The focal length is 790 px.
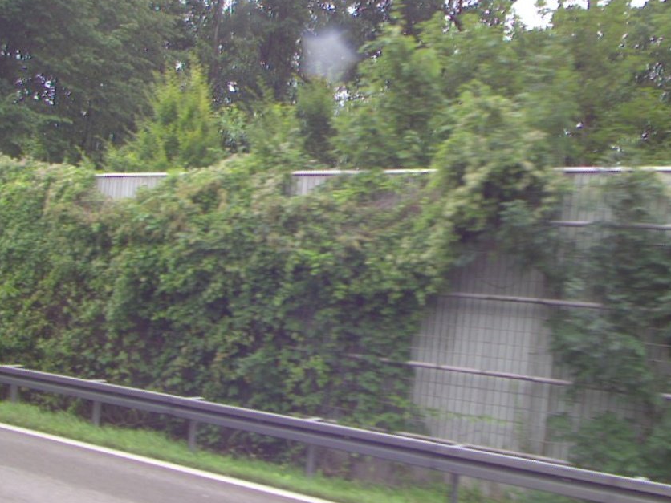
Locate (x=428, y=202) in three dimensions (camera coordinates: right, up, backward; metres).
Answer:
(1.19, 0.59, -10.44)

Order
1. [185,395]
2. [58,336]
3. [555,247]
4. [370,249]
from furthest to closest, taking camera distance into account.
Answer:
[58,336] > [185,395] > [370,249] > [555,247]

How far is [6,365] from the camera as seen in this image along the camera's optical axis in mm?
13498

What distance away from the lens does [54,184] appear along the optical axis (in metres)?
15.3

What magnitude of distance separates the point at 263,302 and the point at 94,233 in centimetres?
376

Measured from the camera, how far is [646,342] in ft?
32.7

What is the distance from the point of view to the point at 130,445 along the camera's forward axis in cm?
1069

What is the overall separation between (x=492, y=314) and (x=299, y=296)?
2871mm

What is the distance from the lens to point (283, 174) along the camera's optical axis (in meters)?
13.1

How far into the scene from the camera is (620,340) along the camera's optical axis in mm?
9359

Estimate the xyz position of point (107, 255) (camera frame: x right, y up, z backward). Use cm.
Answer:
(-411, -7, -1426)

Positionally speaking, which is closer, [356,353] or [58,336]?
[356,353]

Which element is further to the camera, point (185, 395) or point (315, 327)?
point (185, 395)

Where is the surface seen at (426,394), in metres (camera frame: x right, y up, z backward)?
(1.34, -2.03, -11.57)

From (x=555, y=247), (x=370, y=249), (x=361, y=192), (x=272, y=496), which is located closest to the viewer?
(x=272, y=496)

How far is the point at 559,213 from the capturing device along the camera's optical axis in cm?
1025

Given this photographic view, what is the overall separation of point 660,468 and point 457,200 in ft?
13.3

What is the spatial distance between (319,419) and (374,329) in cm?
160

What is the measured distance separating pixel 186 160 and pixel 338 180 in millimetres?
4441

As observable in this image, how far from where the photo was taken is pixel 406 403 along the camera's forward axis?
37.3 ft

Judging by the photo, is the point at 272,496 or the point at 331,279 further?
the point at 331,279

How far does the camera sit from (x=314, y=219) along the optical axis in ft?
39.3

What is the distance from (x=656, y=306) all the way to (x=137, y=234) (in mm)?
8224
